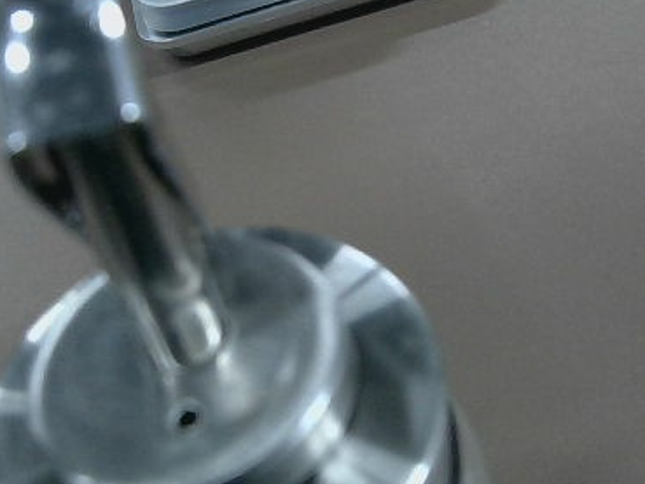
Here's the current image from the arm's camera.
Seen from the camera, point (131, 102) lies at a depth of 90 millimetres.
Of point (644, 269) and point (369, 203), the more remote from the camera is point (369, 203).
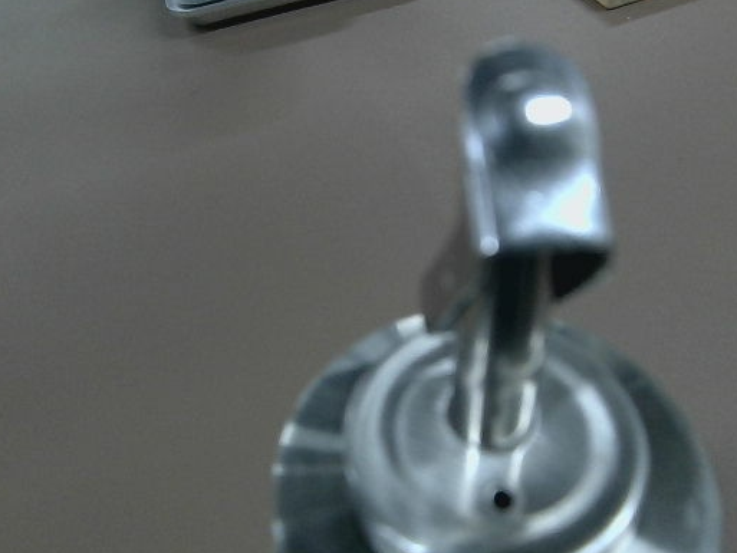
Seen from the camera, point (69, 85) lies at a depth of 475 millimetres.
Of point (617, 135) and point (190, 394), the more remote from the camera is point (617, 135).
